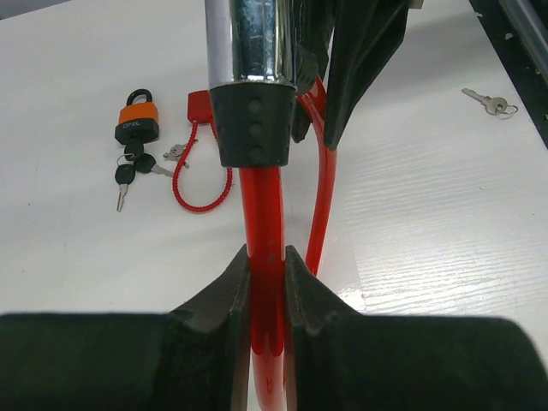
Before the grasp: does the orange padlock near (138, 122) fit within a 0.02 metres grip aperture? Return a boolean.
False

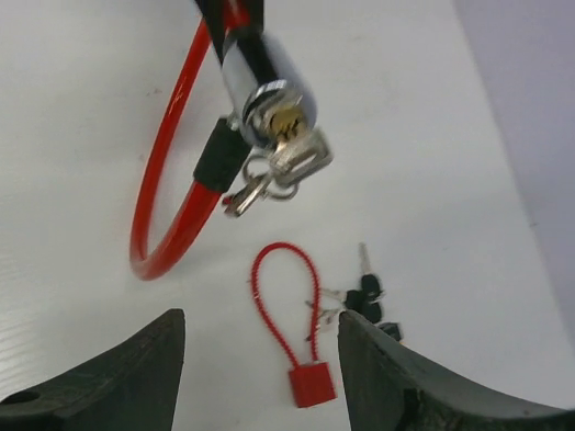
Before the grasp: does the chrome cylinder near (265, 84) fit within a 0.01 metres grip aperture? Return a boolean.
False

